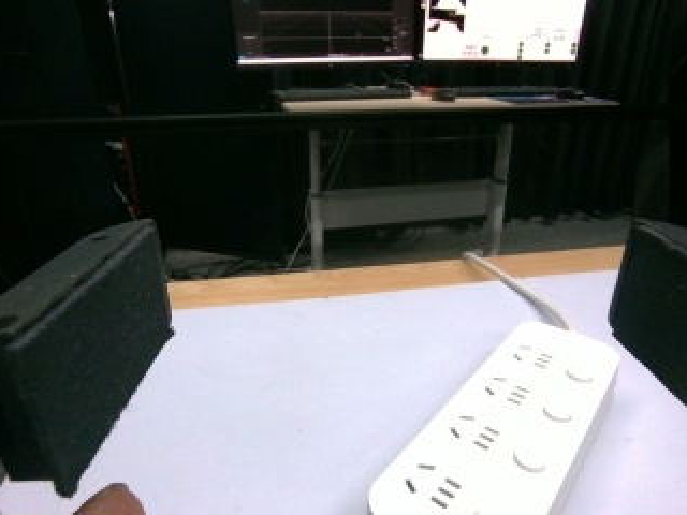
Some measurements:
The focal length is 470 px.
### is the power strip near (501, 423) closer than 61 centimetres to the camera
yes

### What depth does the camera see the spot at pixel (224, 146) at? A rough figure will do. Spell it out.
one hundred ninety-three centimetres

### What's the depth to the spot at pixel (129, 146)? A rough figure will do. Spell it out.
one hundred ninety-two centimetres

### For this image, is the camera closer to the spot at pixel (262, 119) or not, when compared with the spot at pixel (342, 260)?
yes

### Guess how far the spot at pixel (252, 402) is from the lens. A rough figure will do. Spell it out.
thirty-one centimetres

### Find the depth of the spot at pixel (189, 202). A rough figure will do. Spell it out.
two hundred four centimetres

